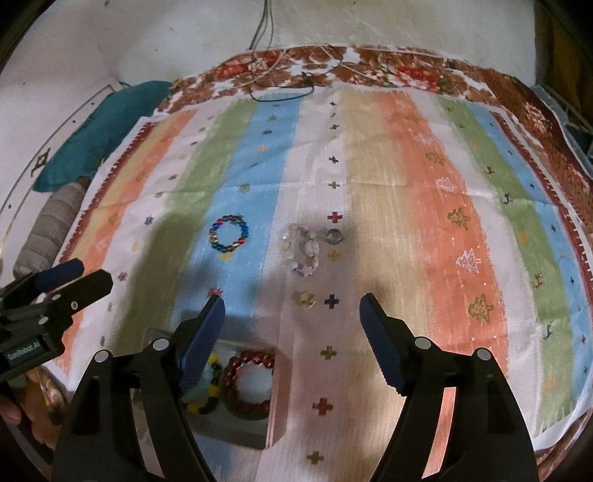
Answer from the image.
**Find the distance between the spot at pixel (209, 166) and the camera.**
41.2 centimeters

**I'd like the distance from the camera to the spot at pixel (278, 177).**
35.9 centimeters

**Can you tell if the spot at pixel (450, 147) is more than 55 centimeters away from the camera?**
no

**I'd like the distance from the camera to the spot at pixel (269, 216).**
31.9 centimeters

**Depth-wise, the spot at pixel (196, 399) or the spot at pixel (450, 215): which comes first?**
the spot at pixel (196, 399)

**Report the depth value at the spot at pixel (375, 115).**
43.3 centimeters

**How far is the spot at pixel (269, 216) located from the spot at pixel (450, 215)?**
26.7 centimeters

